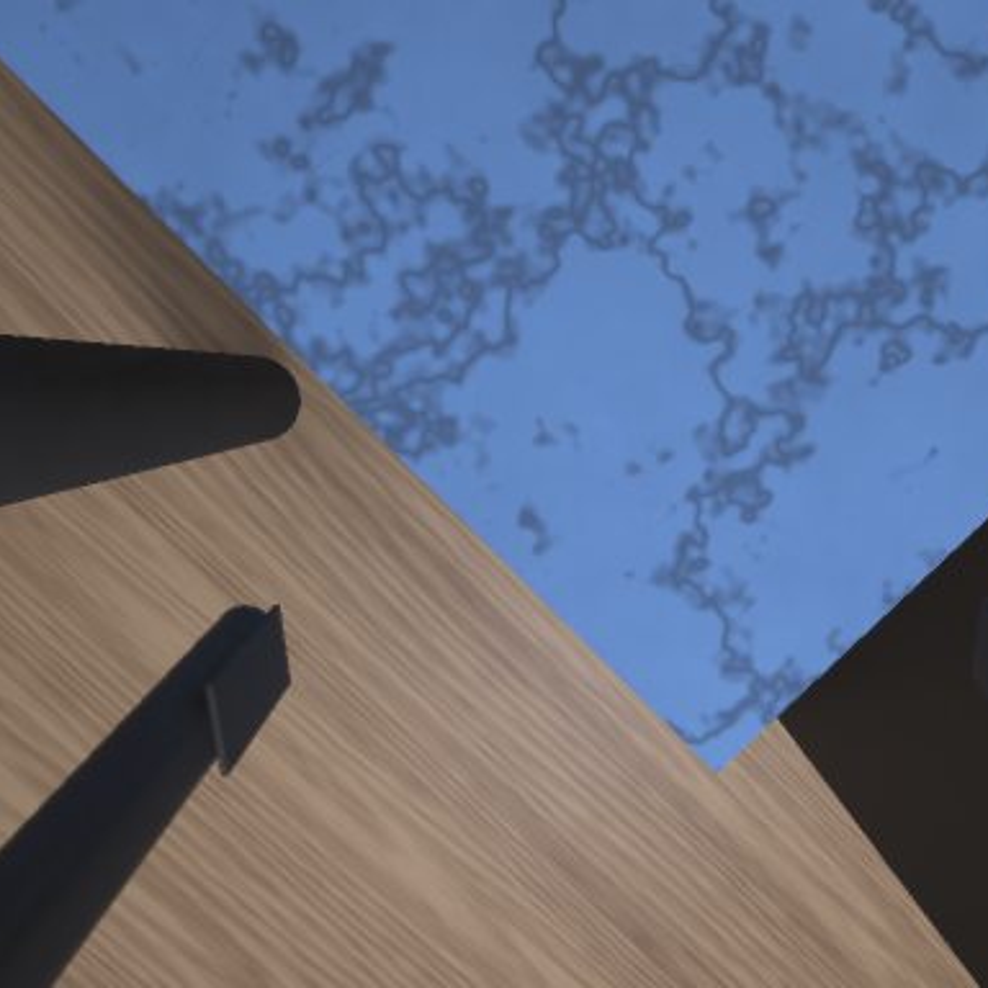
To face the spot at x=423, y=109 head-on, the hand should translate 6.2 centimeters to the left and 8.2 centimeters up.
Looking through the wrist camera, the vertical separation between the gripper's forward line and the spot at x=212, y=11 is 10.9 centimeters up.
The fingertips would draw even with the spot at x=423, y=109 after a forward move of 18.8 centimeters.
